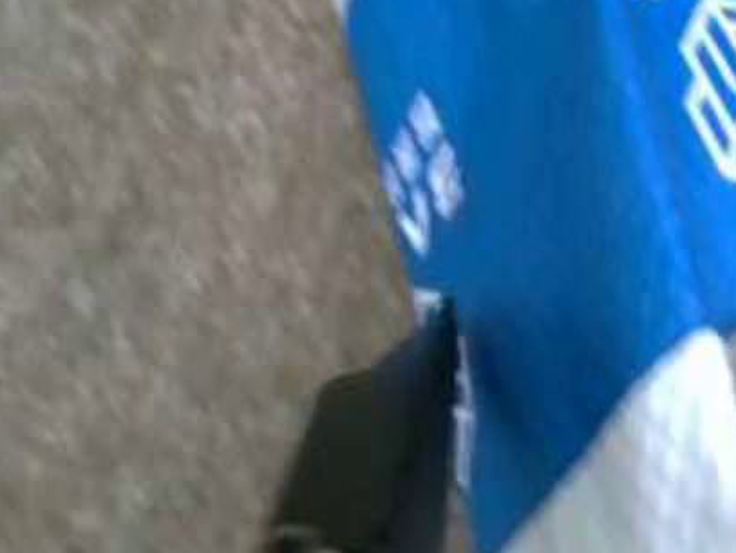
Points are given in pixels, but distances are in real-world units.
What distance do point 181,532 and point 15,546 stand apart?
3.7 centimetres

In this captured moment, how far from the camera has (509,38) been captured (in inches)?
5.94

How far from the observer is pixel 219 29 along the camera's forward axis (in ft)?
0.75

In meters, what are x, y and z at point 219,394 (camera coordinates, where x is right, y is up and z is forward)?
(-0.032, -0.020, 0.209)

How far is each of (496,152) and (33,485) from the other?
0.13 m

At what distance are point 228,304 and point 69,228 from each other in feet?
0.15

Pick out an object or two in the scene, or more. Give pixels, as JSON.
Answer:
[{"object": "crushed blue-and-white paper carton", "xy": [617, 179]}]

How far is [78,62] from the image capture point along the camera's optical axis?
0.797 ft

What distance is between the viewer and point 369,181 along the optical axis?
0.21 meters

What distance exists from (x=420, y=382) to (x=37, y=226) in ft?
0.51

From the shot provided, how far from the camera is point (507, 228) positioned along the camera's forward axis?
5.78 inches

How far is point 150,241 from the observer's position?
0.23 m

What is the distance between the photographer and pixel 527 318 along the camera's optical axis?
14.1cm

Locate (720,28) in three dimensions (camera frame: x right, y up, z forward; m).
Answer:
(0.059, 0.032, 0.143)

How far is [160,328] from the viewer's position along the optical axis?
0.22 meters
